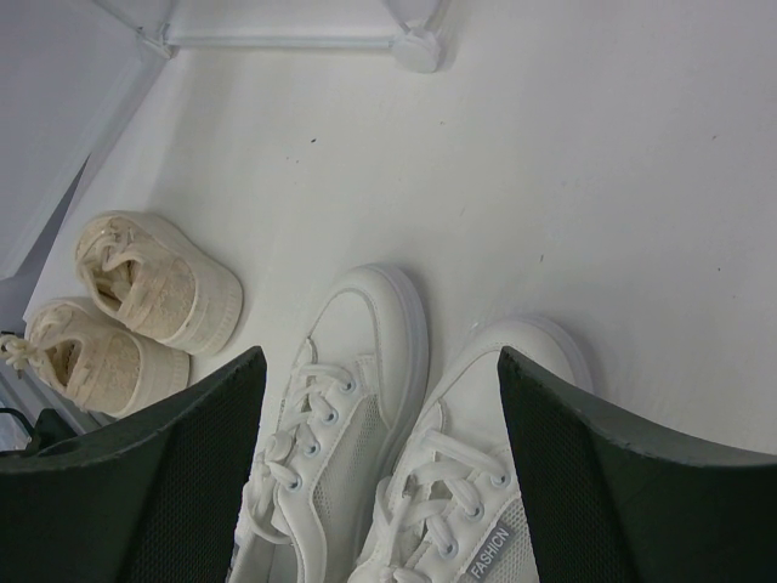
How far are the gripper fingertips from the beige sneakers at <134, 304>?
roughly 287mm
